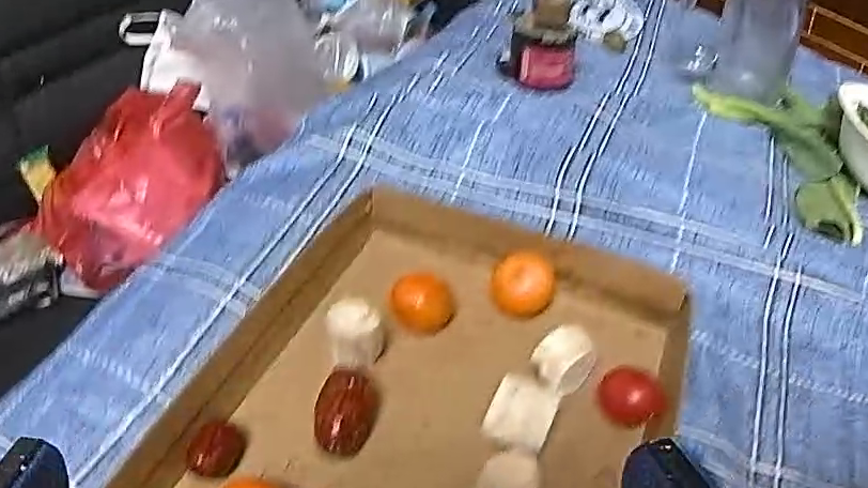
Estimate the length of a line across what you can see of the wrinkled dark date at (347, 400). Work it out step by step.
True size ≈ 4.1 cm
Opposite edges: (338, 455), (352, 370)
Size in pixels = √((352 − 338)² + (455 − 370)²) = 86 px
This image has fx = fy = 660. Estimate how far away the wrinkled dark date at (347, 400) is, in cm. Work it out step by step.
Distance = focal length × true size ÷ size in pixels = 660 × 4.1 ÷ 86 = 31.5 cm
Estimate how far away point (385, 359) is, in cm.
34.4
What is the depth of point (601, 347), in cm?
34.7
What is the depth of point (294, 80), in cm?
89.5
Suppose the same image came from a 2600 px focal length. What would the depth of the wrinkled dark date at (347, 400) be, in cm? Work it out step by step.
Distance = focal length × true size ÷ size in pixels = 2600 × 4.1 ÷ 86 = 124.0 cm
